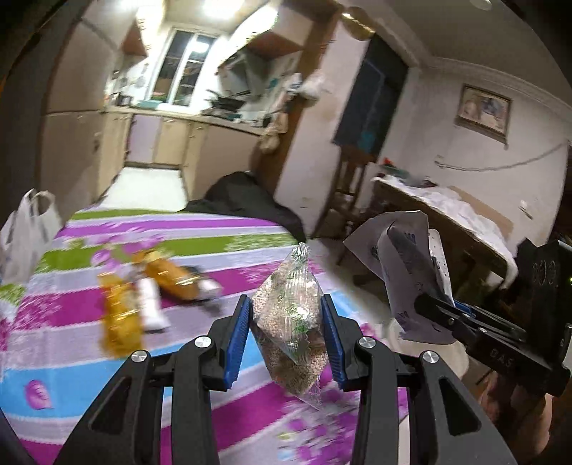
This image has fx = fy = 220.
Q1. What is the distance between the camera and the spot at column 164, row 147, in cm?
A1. 243.4

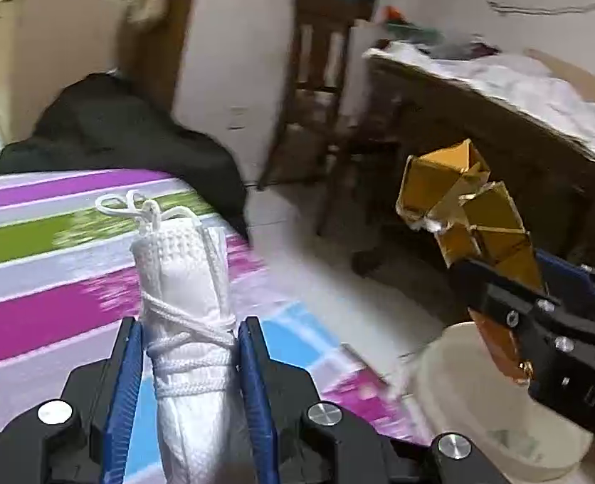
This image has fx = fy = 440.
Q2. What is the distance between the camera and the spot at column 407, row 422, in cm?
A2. 32.9

